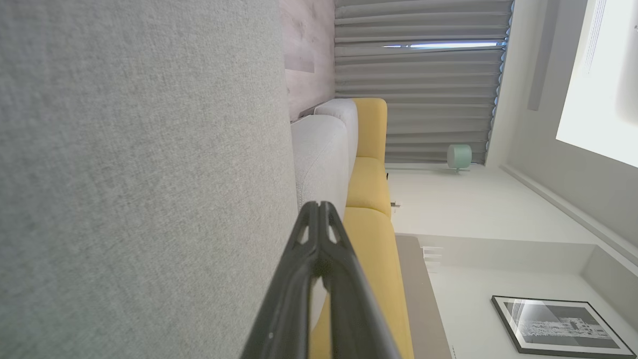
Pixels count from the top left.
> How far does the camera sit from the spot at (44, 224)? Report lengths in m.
0.10 metres
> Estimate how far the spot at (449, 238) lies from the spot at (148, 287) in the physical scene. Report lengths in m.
1.99 metres
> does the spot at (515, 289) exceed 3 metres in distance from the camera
no
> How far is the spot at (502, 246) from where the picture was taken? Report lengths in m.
1.81 metres
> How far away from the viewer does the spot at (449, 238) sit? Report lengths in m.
1.83 metres
